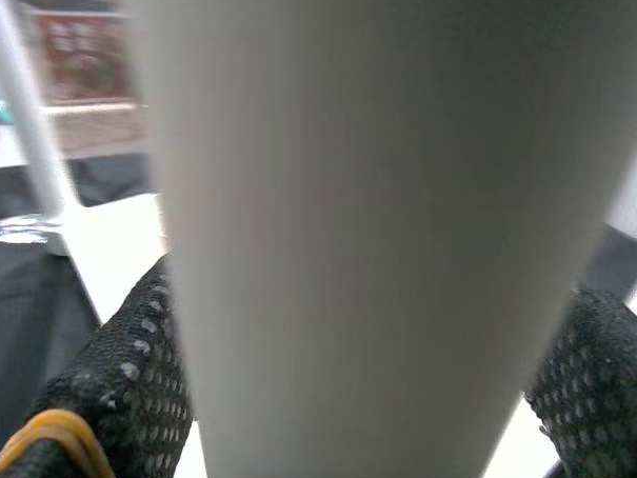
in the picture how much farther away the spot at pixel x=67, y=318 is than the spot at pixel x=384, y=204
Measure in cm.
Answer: 40.1 cm
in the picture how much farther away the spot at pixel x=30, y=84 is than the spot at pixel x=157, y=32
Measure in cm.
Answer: 35.8 cm
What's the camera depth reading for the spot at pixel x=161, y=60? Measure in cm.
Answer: 4.9 cm
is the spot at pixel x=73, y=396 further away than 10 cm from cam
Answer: no
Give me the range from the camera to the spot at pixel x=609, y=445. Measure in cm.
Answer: 6.1 cm
